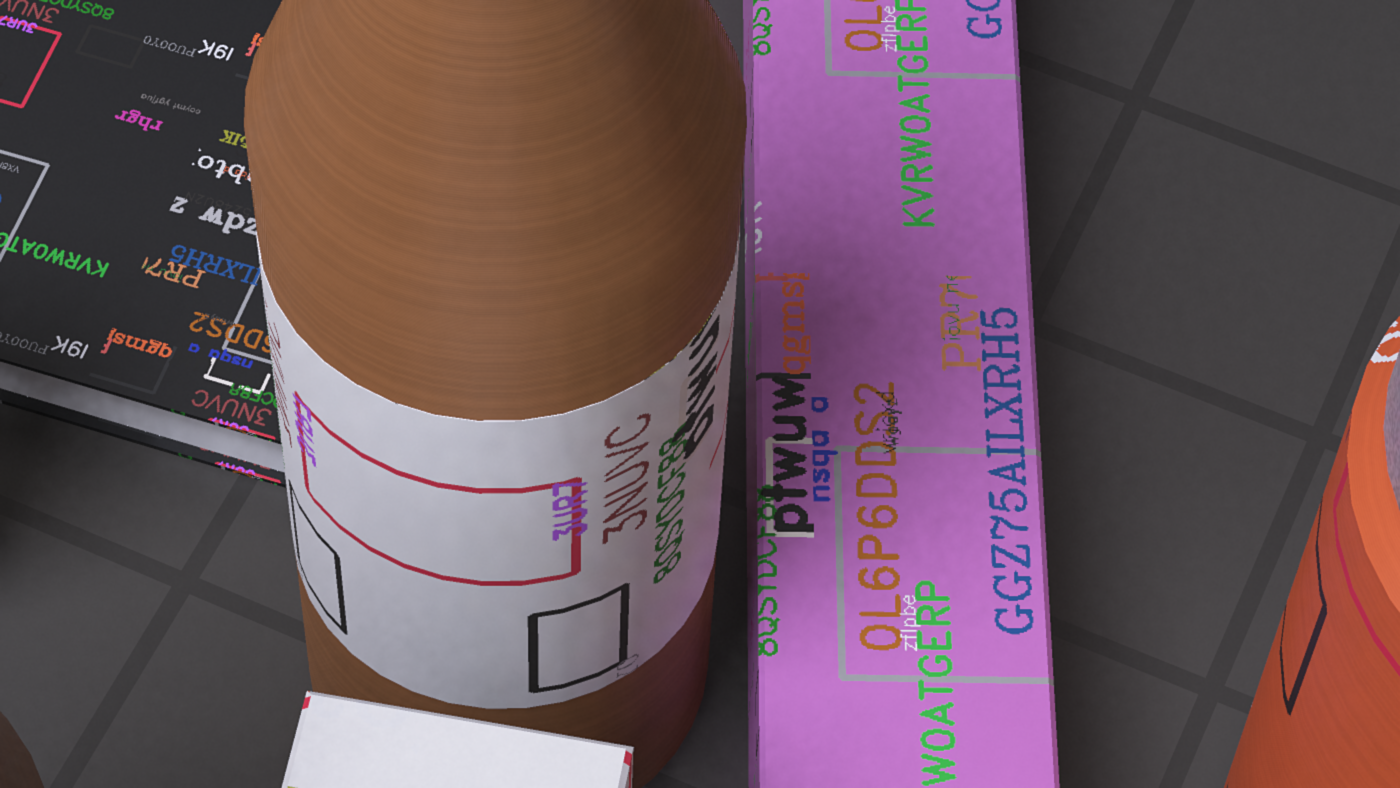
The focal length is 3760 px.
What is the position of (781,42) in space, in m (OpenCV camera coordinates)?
(0.013, -0.055, 0.584)

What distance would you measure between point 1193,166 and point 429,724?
212mm

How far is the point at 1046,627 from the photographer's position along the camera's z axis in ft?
1.742

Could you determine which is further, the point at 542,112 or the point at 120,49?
the point at 120,49

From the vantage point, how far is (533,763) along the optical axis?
0.454m

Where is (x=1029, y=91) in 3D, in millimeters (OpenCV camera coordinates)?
(55, -50, 624)

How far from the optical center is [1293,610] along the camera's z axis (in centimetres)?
48.9

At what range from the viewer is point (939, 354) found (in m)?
0.555

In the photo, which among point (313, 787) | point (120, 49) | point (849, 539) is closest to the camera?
point (313, 787)

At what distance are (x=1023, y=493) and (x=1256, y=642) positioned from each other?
0.052 m

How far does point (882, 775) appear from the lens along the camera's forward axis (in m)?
0.518

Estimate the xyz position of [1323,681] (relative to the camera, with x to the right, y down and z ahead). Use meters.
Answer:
(0.079, 0.036, 0.474)

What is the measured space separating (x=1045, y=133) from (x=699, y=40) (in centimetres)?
19.5

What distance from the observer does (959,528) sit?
21.22 inches

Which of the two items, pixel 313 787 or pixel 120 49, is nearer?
pixel 313 787

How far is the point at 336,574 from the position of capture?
50.3cm

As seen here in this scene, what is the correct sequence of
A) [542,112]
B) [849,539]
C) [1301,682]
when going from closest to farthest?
[542,112], [1301,682], [849,539]

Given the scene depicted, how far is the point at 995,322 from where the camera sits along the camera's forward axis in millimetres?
558

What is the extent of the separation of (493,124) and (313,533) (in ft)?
0.335

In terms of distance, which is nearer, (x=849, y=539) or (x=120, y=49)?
(x=849, y=539)

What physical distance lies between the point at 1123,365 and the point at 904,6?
6.7 centimetres

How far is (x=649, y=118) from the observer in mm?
425
